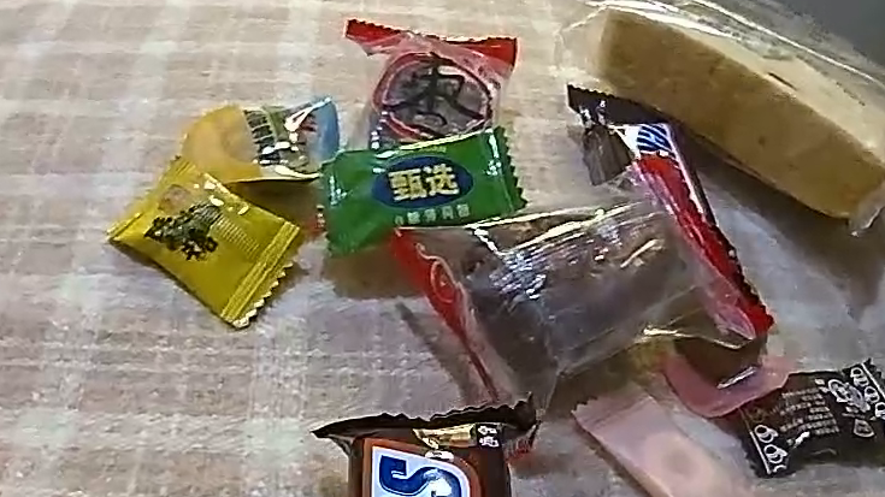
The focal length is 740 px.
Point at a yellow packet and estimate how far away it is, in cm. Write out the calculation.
Pixel: (206, 241)
Edge pixels: (177, 283), (238, 195)
Size in the image = √((238 − 177)² + (283 − 195)²) = 107 px
True size ≈ 2.5 cm
Distance from the camera = focal length × true size ÷ size in the image = 740 × 2.5 ÷ 107 = 17.3 cm
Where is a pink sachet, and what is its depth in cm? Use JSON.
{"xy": [673, 487], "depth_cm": 14.7}
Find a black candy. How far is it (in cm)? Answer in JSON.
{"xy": [824, 421], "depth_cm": 16.2}
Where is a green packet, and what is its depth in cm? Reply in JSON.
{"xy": [423, 187], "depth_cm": 16.8}
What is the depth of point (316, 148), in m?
0.181
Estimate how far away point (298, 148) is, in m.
0.179
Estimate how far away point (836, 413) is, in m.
0.163
